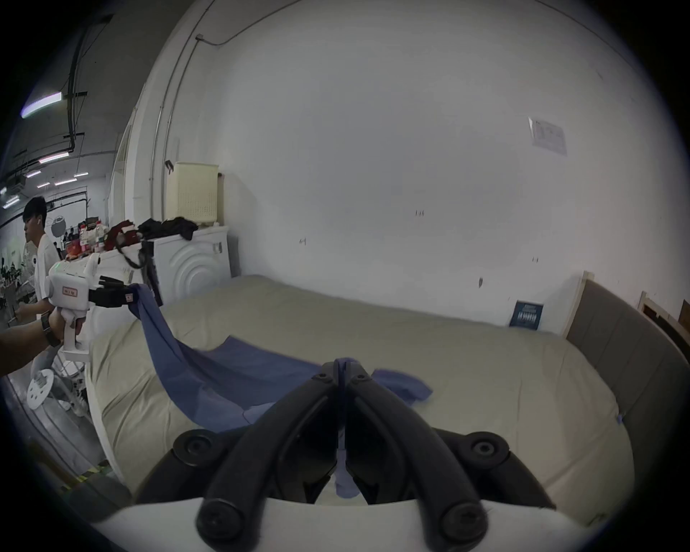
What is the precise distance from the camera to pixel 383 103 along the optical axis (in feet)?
2.54

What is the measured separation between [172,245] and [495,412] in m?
1.56

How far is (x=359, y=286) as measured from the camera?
108.6cm

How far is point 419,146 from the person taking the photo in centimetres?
78.3

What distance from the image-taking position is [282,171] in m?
1.10

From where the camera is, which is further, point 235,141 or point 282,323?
point 235,141

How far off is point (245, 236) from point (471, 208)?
1.42m

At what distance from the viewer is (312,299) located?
3.310 feet

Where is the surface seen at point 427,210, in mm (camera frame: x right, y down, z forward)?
(374, -299, 853)

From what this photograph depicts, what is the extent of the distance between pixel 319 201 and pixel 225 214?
0.89m

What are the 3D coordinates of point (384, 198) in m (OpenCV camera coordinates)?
(0.187, -0.370, 0.919)

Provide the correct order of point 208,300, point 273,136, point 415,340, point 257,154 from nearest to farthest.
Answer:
point 415,340
point 208,300
point 273,136
point 257,154

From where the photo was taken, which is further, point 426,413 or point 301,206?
point 301,206

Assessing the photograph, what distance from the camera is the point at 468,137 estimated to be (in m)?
0.68

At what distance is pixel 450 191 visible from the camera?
78.6 cm

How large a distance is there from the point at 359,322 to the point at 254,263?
3.123ft

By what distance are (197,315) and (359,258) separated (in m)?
0.83

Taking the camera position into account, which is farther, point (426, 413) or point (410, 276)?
point (410, 276)

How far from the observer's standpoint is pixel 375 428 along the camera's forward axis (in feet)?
0.20

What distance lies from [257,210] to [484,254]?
4.478ft

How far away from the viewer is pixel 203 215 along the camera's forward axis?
4.004ft

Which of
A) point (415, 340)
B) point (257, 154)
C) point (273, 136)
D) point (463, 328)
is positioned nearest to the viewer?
point (415, 340)

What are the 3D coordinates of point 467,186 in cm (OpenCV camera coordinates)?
(54.3, -39.9, 74.8)
